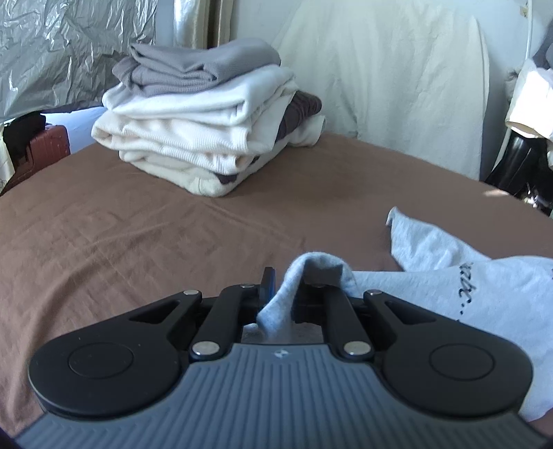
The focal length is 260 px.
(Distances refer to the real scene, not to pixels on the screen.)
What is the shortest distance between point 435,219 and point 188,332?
0.415 m

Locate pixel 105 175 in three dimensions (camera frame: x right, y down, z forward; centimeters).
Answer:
(-30.6, -7.2, 37.2)

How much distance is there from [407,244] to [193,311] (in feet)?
0.898

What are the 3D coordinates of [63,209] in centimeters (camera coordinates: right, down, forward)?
(-32.5, -1.1, 28.5)

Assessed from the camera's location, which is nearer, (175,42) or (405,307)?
(405,307)

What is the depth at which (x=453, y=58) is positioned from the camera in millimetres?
598

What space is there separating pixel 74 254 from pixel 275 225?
0.255 metres

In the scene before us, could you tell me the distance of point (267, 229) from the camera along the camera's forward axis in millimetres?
316

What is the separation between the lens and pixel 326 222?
340 mm

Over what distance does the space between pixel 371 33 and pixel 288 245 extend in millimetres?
772

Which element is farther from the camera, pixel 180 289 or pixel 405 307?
pixel 180 289

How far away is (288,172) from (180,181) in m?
0.182

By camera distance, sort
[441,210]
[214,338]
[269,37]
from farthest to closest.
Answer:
[269,37] > [441,210] > [214,338]

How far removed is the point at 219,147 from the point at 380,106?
25.42 inches

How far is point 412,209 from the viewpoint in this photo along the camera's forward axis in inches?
15.35

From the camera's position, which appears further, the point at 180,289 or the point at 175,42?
the point at 175,42

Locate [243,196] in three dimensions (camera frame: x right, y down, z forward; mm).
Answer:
(-54, -30, 370)

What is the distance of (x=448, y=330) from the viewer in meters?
0.060

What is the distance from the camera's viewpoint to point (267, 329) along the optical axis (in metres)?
0.094

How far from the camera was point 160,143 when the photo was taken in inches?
11.79

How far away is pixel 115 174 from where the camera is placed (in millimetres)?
378

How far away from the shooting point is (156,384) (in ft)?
0.145

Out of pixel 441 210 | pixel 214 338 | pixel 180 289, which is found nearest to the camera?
pixel 214 338
